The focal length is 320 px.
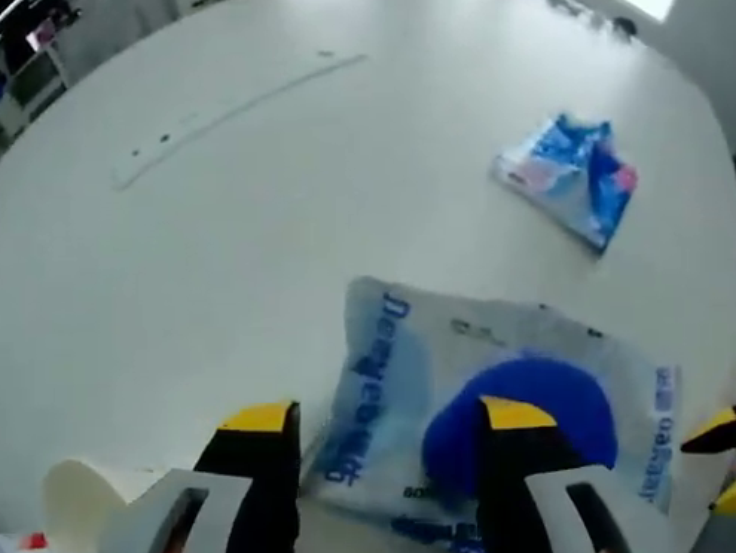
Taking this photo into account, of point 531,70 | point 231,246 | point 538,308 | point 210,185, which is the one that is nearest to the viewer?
point 538,308

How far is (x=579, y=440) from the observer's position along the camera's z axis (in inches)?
4.79

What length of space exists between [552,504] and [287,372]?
5.08 inches

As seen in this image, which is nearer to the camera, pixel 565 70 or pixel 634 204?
pixel 634 204

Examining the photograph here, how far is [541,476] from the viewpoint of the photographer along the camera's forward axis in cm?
6.1

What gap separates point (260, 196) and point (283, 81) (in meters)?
0.161

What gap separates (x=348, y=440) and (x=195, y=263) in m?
0.136

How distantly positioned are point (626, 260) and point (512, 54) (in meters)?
0.331

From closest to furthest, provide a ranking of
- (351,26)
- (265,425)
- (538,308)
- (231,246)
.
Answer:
(265,425) < (538,308) < (231,246) < (351,26)

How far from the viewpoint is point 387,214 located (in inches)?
7.54

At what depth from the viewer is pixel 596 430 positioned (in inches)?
4.84

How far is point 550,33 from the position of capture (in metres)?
0.414

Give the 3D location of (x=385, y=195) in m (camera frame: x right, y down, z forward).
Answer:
(0.011, -0.052, 0.198)

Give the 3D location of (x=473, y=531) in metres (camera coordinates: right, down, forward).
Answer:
(0.048, 0.120, 0.106)

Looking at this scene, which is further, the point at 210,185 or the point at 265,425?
the point at 210,185

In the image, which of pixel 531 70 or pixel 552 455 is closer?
pixel 552 455

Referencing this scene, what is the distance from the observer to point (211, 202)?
7.70 inches

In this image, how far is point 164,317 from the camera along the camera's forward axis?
159 mm

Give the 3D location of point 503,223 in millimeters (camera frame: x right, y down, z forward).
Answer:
(88, -34, 190)

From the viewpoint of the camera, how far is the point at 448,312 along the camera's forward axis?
5.67 inches

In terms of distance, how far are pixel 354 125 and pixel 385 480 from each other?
0.783ft

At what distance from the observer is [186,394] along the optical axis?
0.141 meters

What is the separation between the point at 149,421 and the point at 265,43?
43.3 centimetres
